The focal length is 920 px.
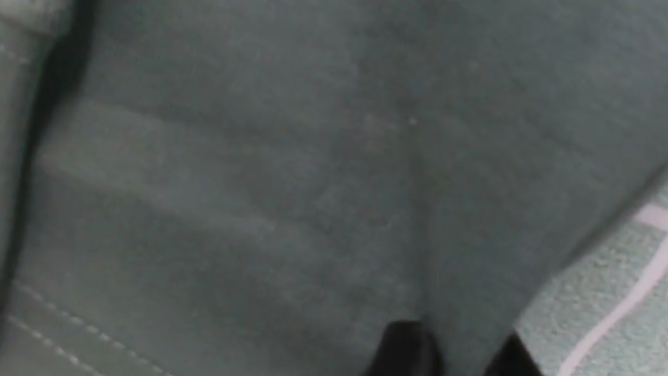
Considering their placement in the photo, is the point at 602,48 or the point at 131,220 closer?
the point at 602,48

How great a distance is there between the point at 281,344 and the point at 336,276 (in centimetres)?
1.5

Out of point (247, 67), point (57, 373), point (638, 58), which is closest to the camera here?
point (638, 58)

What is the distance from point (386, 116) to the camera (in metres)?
0.13

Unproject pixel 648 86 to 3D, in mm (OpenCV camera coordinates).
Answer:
(39, -13, 110)

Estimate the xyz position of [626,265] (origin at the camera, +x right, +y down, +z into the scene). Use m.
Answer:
(0.044, 0.012, 0.134)

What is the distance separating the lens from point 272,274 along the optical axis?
0.14 meters

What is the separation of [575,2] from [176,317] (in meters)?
0.08

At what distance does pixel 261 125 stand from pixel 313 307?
0.03 metres

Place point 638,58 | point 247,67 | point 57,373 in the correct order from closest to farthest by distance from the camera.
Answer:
point 638,58 < point 247,67 < point 57,373

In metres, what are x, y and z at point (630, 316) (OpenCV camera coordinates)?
(0.046, 0.020, 0.139)

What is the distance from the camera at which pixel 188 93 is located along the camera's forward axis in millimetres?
136

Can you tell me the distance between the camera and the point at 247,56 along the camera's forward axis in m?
0.13

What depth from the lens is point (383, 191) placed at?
129mm

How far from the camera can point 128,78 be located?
13.7 cm

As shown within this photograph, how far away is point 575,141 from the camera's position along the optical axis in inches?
4.51

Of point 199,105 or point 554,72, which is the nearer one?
point 554,72

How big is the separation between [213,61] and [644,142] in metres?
0.06

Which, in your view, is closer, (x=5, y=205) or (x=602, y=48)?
(x=602, y=48)

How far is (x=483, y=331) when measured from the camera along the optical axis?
106mm

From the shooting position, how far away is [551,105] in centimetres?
11.5

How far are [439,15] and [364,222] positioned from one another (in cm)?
3.1

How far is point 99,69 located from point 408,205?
0.05 meters
